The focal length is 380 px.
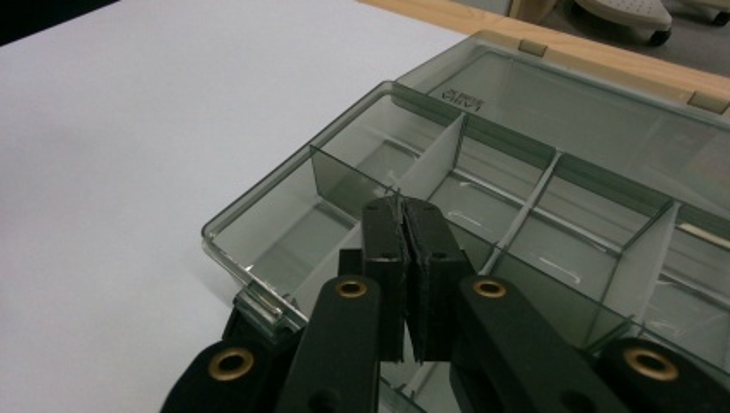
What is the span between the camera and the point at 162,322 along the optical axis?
0.545 ft

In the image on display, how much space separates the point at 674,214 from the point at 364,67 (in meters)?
0.218

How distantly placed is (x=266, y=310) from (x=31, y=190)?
0.189 meters

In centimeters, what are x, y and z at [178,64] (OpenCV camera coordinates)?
(-15.0, -11.4, 30.0)

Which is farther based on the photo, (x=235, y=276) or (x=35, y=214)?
(x=35, y=214)

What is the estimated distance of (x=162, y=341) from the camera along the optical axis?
161 mm

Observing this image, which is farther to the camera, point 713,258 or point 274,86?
point 274,86

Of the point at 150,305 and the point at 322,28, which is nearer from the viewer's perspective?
the point at 150,305

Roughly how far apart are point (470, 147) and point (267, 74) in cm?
16.5

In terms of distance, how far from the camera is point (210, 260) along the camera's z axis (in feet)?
0.610

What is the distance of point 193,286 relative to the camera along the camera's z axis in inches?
6.97

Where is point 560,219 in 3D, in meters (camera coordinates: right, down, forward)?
(0.102, 0.007, 0.194)

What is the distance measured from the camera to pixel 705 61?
132.5 cm

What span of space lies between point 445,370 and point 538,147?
4.20 inches

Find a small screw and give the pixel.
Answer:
(395, 195)

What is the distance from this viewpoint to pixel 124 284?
178 millimetres

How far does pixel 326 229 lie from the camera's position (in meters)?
0.193

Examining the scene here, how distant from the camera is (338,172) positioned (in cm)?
17.4
